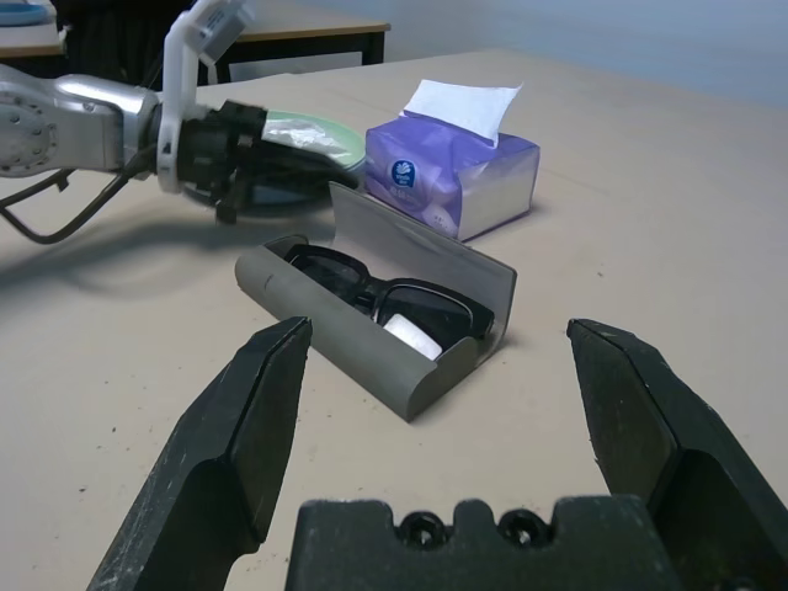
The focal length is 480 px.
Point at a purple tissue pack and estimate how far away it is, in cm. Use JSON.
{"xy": [436, 171], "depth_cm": 36.7}
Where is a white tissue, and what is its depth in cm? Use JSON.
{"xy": [474, 110], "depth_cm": 38.7}
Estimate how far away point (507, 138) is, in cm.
38.6
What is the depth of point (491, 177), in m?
0.37
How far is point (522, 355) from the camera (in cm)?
27.5
